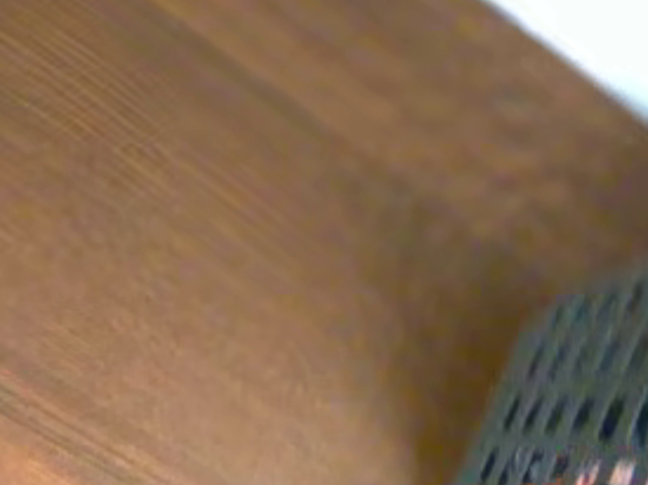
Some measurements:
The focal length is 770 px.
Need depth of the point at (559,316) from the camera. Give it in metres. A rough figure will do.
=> roughly 0.50m
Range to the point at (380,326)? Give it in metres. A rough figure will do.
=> roughly 0.51m
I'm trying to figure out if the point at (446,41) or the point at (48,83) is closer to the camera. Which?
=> the point at (48,83)
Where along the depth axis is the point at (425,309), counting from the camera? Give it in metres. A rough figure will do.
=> roughly 0.53m
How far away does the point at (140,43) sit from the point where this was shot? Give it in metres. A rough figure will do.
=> roughly 0.48m
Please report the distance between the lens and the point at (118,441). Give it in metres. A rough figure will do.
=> roughly 0.44m
